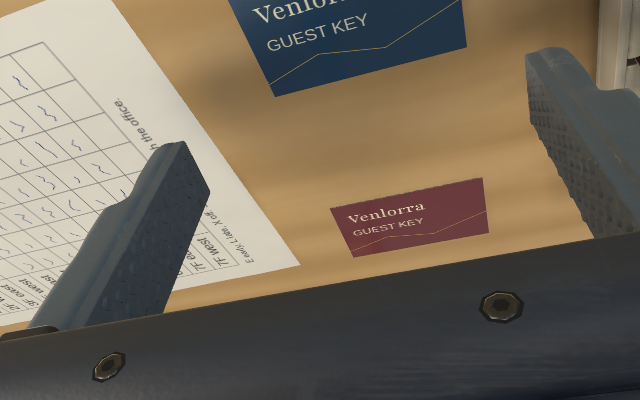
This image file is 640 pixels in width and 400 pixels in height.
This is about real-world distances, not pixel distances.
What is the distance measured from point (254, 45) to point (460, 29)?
8.4 centimetres

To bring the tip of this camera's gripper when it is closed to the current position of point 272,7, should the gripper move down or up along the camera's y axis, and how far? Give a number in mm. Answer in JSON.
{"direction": "up", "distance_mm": 54}

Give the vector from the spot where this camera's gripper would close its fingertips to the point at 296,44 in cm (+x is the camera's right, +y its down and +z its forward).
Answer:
(-1.9, -4.4, 6.7)

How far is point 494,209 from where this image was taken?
31.1cm

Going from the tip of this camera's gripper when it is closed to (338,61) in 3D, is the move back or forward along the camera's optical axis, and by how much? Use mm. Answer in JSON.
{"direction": "forward", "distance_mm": 74}

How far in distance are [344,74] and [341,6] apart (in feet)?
0.11

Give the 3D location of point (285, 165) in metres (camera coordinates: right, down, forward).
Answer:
(-0.018, -0.018, 0.279)

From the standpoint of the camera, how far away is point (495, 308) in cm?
6.0

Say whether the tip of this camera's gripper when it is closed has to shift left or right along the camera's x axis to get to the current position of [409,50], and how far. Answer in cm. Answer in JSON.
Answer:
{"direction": "right", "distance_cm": 2.8}

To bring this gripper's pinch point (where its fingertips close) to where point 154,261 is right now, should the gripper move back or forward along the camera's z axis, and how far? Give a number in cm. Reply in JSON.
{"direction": "back", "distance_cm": 2.5}

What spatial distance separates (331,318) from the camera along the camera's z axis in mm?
66

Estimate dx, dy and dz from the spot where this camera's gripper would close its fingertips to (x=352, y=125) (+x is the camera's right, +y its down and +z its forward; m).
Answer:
(0.007, -0.016, 0.104)

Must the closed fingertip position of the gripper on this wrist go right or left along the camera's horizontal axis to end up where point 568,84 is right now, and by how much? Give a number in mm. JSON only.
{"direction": "right", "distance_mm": 46}

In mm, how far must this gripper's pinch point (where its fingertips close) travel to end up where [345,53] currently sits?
82

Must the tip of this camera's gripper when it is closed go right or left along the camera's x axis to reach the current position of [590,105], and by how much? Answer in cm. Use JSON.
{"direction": "right", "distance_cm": 4.6}

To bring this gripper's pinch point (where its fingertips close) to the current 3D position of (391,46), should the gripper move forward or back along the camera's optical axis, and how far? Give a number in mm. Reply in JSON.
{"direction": "forward", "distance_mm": 68}

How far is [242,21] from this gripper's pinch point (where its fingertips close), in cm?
8.7

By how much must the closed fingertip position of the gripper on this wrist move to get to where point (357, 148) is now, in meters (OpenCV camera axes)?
(0.010, -0.006, 0.116)

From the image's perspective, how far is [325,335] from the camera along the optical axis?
2.53 inches

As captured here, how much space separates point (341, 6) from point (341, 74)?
3.2cm
